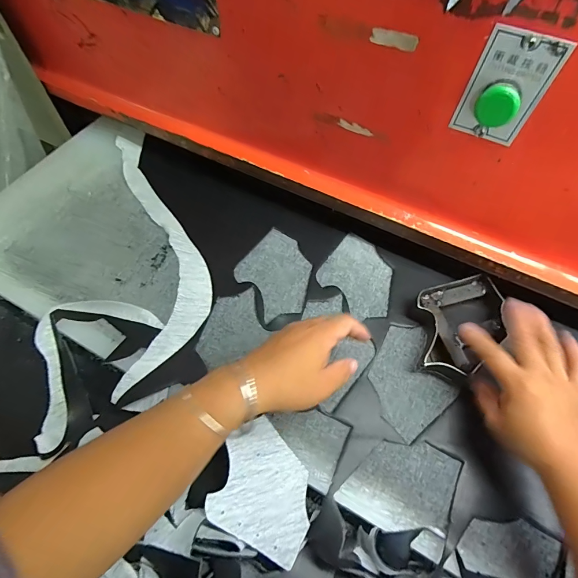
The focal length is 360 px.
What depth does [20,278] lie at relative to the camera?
0.454 metres

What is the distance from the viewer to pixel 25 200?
0.526m

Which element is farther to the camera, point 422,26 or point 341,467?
point 341,467

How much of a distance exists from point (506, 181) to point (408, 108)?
12.9cm

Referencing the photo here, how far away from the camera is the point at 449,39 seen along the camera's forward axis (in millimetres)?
298

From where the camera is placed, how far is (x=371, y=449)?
0.385 metres

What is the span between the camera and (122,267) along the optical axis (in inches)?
19.39

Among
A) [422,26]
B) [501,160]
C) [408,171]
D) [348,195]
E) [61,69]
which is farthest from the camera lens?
[61,69]

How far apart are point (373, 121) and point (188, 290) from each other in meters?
0.305

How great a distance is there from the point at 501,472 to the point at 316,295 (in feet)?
0.940

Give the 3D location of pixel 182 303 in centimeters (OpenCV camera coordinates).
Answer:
(-13.9, 1.9, 46.3)

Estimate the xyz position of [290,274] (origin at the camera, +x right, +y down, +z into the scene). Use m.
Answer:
(0.002, -0.020, 0.491)

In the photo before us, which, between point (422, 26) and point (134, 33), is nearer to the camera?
point (422, 26)

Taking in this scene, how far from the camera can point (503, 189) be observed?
38.4 centimetres

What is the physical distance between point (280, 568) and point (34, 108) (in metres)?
0.744

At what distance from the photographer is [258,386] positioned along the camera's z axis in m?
0.289

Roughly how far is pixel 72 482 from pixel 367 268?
39.7 centimetres

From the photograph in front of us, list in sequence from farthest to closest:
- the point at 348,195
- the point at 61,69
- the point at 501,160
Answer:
the point at 61,69 → the point at 348,195 → the point at 501,160

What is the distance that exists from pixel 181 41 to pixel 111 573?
583 millimetres

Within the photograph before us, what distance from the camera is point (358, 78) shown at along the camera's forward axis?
14.28 inches

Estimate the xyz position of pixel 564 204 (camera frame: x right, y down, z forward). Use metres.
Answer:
(0.280, -0.085, 0.361)

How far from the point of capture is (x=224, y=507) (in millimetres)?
352

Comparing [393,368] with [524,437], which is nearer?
[524,437]
